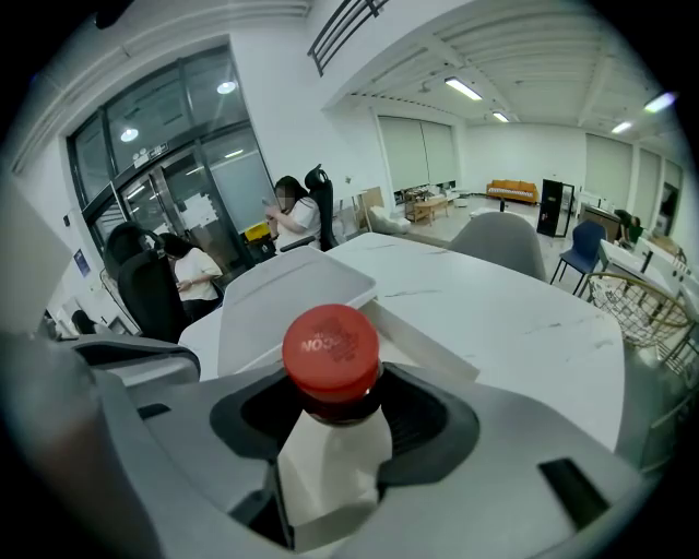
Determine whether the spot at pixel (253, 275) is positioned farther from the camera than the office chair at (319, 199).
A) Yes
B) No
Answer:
B) No
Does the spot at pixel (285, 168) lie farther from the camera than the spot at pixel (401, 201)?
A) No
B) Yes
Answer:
A) No
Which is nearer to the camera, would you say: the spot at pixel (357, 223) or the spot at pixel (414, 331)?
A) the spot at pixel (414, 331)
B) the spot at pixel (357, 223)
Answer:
A) the spot at pixel (414, 331)
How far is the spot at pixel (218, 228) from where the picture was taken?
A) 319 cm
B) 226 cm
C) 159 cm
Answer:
B) 226 cm
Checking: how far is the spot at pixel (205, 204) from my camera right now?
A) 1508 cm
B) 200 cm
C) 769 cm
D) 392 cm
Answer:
B) 200 cm
